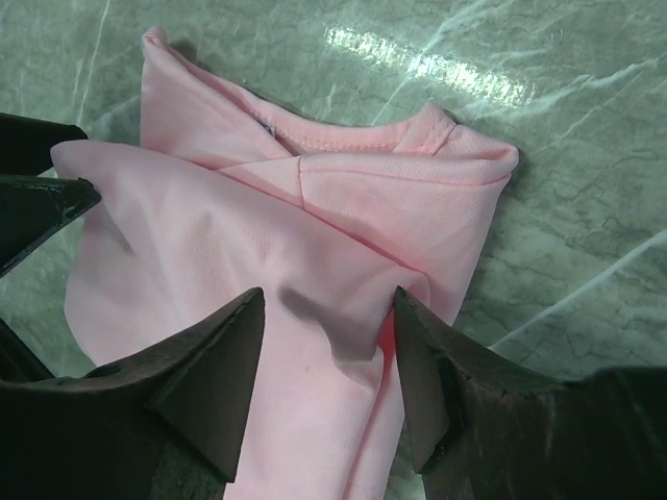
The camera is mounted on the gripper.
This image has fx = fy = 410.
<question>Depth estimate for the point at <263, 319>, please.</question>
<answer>~14.4 centimeters</answer>
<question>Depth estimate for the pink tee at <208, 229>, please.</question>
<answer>~17.8 centimeters</answer>
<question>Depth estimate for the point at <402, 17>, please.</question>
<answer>~16.3 centimeters</answer>
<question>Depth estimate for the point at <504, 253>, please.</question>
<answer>~16.0 centimeters</answer>
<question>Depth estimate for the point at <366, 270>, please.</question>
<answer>~15.7 centimeters</answer>
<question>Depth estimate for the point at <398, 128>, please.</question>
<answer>~16.8 centimeters</answer>
